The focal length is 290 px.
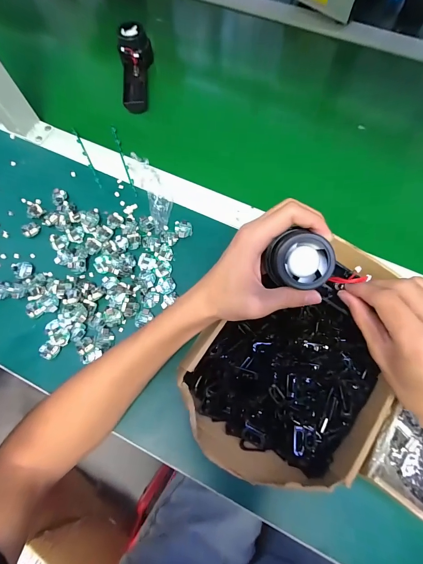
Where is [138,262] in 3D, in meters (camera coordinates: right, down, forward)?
(-0.098, -0.026, 0.398)

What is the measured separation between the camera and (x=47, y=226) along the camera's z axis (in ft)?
1.38

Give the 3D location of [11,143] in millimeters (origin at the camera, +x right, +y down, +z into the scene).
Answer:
(-327, -226, 479)

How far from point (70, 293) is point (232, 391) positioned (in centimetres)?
23.7

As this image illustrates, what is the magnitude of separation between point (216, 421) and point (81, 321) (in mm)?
204

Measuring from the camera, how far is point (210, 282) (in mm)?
275

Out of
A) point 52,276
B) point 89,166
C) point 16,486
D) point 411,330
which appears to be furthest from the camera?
point 89,166

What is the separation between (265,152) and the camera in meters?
0.81

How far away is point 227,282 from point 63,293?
23.7cm

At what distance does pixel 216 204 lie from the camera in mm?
431

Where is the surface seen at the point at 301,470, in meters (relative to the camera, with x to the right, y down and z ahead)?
(0.094, 0.196, 0.306)

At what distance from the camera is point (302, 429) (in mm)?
311

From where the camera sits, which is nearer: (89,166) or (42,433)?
(42,433)

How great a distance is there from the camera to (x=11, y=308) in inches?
15.18

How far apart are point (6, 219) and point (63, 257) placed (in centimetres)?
11.9

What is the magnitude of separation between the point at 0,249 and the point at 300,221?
41.5 cm

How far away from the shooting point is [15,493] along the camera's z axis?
0.25m

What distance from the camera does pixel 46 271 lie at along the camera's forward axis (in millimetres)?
402

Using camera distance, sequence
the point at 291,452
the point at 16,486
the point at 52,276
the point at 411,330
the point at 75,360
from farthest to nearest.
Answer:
the point at 52,276 → the point at 75,360 → the point at 291,452 → the point at 16,486 → the point at 411,330

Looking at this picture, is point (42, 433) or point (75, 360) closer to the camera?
point (42, 433)

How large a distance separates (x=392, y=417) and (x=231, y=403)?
15.2 cm

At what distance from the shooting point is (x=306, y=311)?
1.169 feet

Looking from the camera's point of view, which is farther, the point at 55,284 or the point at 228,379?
the point at 55,284
